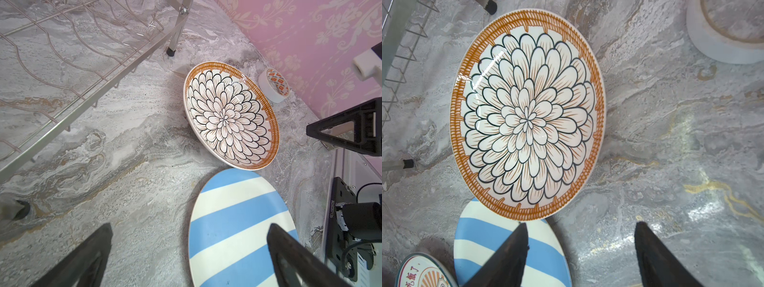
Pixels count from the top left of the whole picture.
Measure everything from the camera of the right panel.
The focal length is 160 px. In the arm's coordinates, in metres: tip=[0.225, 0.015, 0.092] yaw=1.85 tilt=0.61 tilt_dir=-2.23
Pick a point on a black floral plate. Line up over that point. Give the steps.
Black floral plate: pixel (527, 119)
Where the gripper would land: (608, 191)
Offset right in the image: about -0.107 m
Offset up in the image: about 0.078 m
Image right, in the arm's axes = (cos(yaw), sin(yaw)) = (cos(1.85), sin(1.85)) = (-0.276, 0.961)
Image up, in the arm's axes = (-sin(yaw), cos(yaw)) = (-0.961, -0.276)
Move = offset right * image right + offset up * image up = -0.107 * (-0.276, 0.961) + 0.078 * (-0.961, -0.276) = (-0.045, -0.124) m
Goal = tip + move = (0.225, 0.015) + (-0.045, -0.124) = (0.180, -0.109) m
Distance to move = sqrt((-0.045)^2 + (-0.124)^2) = 0.132 m
Lined up already (within 0.02 m)? 0.132 >= 0.02, so no
